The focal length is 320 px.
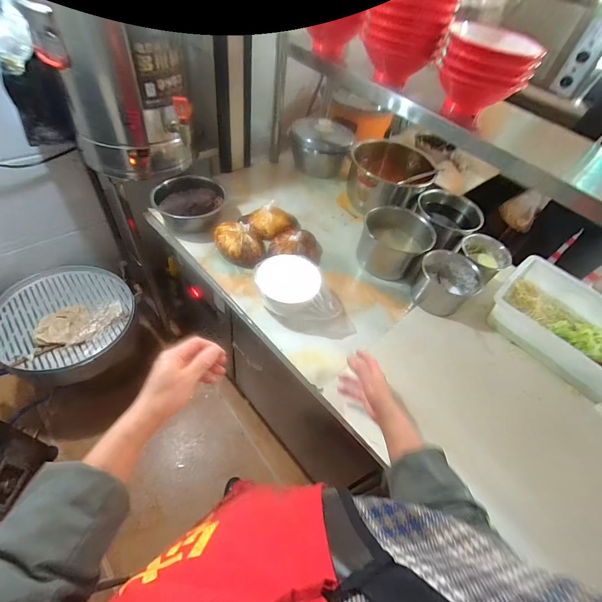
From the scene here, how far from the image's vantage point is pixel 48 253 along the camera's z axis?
4.004 feet

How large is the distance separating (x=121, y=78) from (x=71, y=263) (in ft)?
2.677

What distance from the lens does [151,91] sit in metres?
0.776

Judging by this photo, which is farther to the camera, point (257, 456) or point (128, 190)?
point (257, 456)

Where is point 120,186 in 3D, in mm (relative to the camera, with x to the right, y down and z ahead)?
(-538, -342, 963)

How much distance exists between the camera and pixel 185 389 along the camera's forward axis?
40.7 centimetres

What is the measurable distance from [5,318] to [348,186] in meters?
1.302

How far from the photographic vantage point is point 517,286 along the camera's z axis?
962mm

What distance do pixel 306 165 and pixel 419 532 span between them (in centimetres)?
118.5

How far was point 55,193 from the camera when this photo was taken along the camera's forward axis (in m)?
1.114

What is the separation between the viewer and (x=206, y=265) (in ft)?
2.897

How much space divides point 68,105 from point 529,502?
1.504m

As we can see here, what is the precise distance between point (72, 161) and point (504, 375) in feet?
4.840

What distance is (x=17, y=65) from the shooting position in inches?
28.64

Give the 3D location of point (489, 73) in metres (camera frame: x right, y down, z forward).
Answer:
(0.417, -0.501, 0.713)

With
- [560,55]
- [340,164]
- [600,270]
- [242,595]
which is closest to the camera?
[242,595]

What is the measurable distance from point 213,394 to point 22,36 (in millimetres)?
1313

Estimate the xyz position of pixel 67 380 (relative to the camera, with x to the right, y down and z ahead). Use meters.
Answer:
(-1.027, 0.349, 1.419)

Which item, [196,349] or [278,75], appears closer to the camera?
[196,349]

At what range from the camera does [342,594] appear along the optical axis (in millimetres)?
209

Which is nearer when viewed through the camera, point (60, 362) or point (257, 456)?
point (60, 362)

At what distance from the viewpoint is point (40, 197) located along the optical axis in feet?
3.593

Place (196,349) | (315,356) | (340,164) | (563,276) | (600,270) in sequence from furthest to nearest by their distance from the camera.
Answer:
(600,270) > (340,164) > (563,276) > (315,356) > (196,349)
